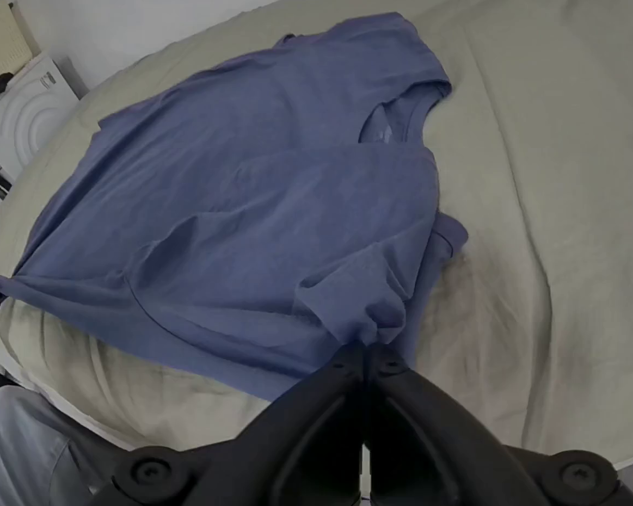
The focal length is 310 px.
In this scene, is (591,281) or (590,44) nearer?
(591,281)

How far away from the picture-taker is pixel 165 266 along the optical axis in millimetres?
237

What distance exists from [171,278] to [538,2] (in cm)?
64.5

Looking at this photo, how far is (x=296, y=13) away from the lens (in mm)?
576

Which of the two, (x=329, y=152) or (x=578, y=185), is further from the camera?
(x=329, y=152)

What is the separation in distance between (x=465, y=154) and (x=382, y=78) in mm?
133

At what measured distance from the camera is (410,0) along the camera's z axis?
42.5cm

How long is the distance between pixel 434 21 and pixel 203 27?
104.3 cm

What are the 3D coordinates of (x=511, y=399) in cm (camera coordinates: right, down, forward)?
(9.2, 7.7, 12.3)

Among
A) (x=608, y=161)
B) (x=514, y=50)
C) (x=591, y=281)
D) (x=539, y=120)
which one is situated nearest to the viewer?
(x=591, y=281)

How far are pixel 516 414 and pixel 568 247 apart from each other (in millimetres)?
104

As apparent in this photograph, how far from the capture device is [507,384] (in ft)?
0.416

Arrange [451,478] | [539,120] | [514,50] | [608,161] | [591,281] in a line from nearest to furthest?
[451,478], [591,281], [608,161], [539,120], [514,50]

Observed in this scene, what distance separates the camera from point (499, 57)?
0.836 feet

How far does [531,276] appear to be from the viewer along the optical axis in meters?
0.148

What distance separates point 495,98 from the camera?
0.743 feet

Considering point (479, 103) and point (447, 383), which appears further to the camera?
point (479, 103)

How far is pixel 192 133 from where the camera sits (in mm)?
349

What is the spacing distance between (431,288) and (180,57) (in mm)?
869

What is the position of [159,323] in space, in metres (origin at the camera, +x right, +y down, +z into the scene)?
(-0.116, 0.053, 0.209)

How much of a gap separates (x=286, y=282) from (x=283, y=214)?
55mm

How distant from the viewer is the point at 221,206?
26.0cm

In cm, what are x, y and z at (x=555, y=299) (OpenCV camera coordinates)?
(13.0, 3.0, 13.5)
